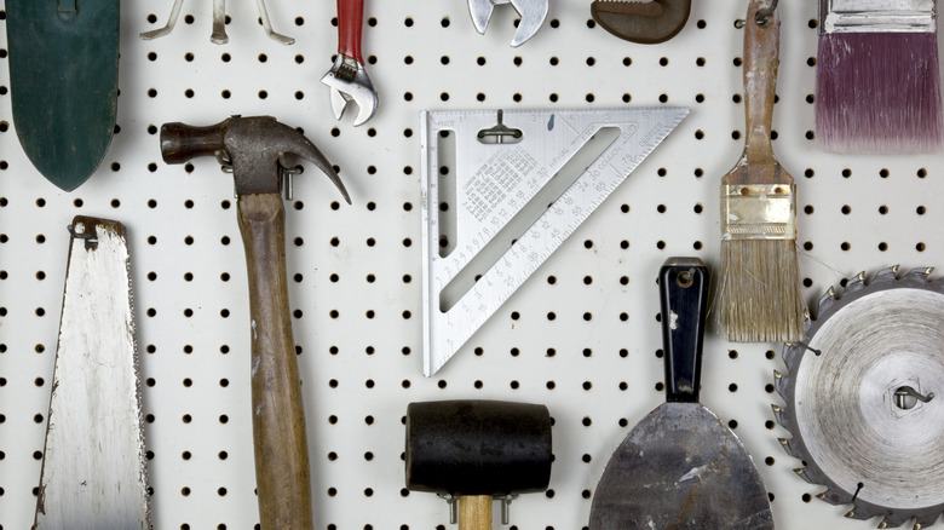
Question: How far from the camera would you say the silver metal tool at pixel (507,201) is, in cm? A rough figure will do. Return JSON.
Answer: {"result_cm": 91}

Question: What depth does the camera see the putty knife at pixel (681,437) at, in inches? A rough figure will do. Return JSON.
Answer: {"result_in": 35}

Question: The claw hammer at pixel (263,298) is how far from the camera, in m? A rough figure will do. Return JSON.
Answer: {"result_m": 0.88}

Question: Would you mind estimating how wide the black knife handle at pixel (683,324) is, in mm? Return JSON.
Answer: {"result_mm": 28}

